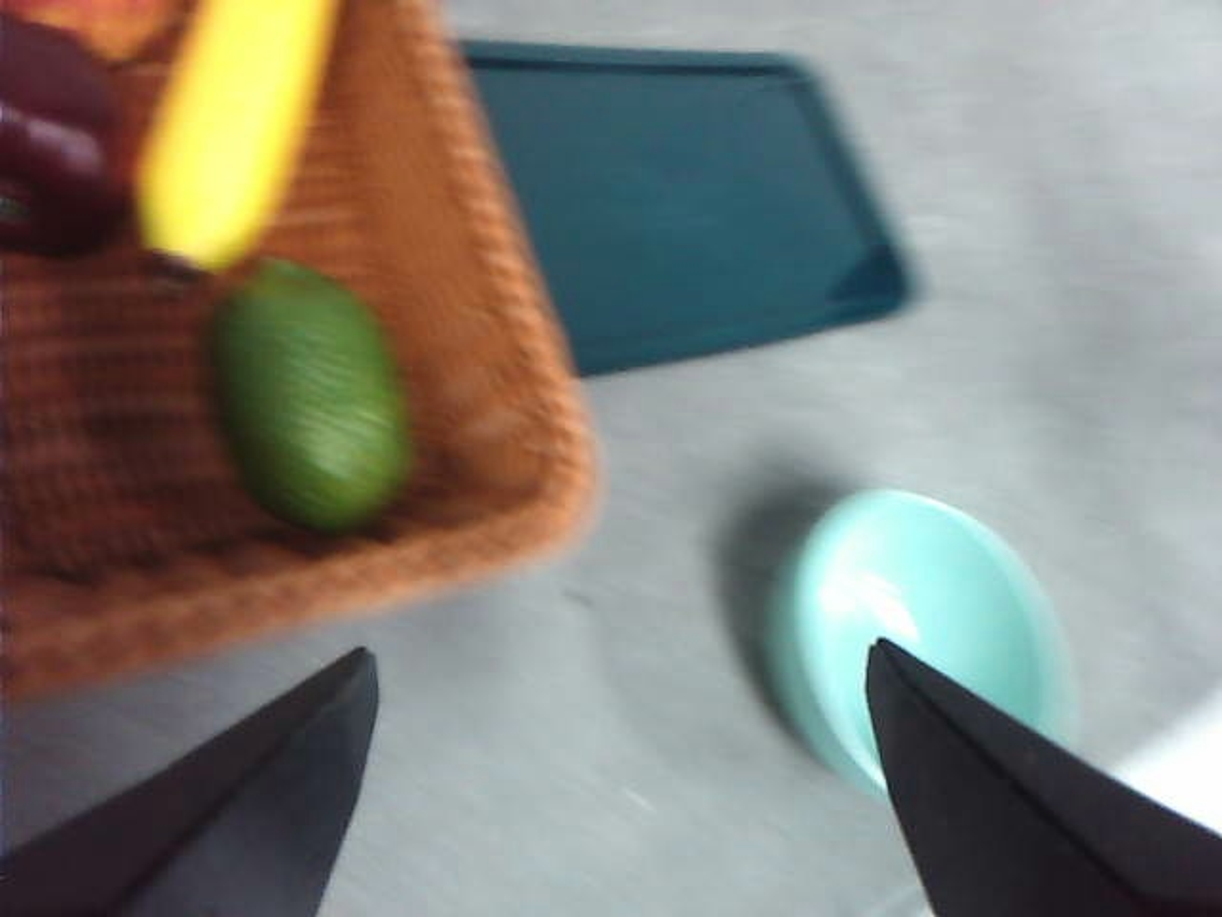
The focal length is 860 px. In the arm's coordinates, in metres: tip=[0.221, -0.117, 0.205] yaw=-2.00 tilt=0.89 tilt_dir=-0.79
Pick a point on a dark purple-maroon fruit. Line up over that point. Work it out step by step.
Dark purple-maroon fruit: pixel (56, 144)
Where the gripper would land: (396, 791)
Error right in the image ≈ -0.125 m
Error up in the image ≈ 0.160 m
Image right, in the arm's axes = (cos(yaw), sin(yaw)) = (cos(-2.00), sin(-2.00)) = (-0.416, -0.909)
Image up, in the arm's axes = (-sin(yaw), cos(yaw)) = (0.909, -0.416)
Move = error right * image right + error up * image up = -0.125 * (-0.416, -0.909) + 0.160 * (0.909, -0.416) = (0.197, 0.047) m
Target = tip + move = (0.221, -0.117) + (0.197, 0.047) = (0.418, -0.070) m
Distance to move = sqrt(0.197^2 + 0.047^2) = 0.203 m
Lined up before moving (within 0.02 m)? 0.203 >= 0.02, so no
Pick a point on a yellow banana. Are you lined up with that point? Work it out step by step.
Yellow banana: pixel (226, 119)
Where the gripper would land: (396, 791)
Error right in the image ≈ -0.087 m
Error up in the image ≈ 0.195 m
Image right, in the arm's axes = (cos(yaw), sin(yaw)) = (cos(-2.00), sin(-2.00)) = (-0.416, -0.909)
Image up, in the arm's axes = (-sin(yaw), cos(yaw)) = (0.909, -0.416)
Move = error right * image right + error up * image up = -0.087 * (-0.416, -0.909) + 0.195 * (0.909, -0.416) = (0.213, -0.002) m
Target = tip + move = (0.221, -0.117) + (0.213, -0.002) = (0.434, -0.119) m
Distance to move = sqrt(0.213^2 + (-0.002)^2) = 0.213 m
Lined up (within 0.02 m)? 0.213 >= 0.02, so no
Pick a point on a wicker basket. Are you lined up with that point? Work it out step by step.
Wicker basket: pixel (499, 365)
Where the gripper would land: (396, 791)
Error right in the image ≈ 0.010 m
Error up in the image ≈ 0.131 m
Image right, in the arm's axes = (cos(yaw), sin(yaw)) = (cos(-2.00), sin(-2.00)) = (-0.416, -0.909)
Image up, in the arm's axes = (-sin(yaw), cos(yaw)) = (0.909, -0.416)
Move = error right * image right + error up * image up = 0.010 * (-0.416, -0.909) + 0.131 * (0.909, -0.416) = (0.115, -0.064) m
Target = tip + move = (0.221, -0.117) + (0.115, -0.064) = (0.336, -0.181) m
Distance to move = sqrt(0.115^2 + (-0.064)^2) = 0.132 m
Lined up (within 0.02 m)? 0.132 >= 0.02, so no
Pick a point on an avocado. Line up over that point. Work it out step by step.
Avocado: pixel (310, 396)
Where the gripper would land: (396, 791)
Error right in the image ≈ -0.047 m
Error up in the image ≈ 0.101 m
Image right, in the arm's axes = (cos(yaw), sin(yaw)) = (cos(-2.00), sin(-2.00)) = (-0.416, -0.909)
Image up, in the arm's axes = (-sin(yaw), cos(yaw)) = (0.909, -0.416)
Move = error right * image right + error up * image up = -0.047 * (-0.416, -0.909) + 0.101 * (0.909, -0.416) = (0.111, 0.001) m
Target = tip + move = (0.221, -0.117) + (0.111, 0.001) = (0.332, -0.116) m
Distance to move = sqrt(0.111^2 + 0.001^2) = 0.111 m
Lined up before moving (within 0.02 m)? 0.111 >= 0.02, so no
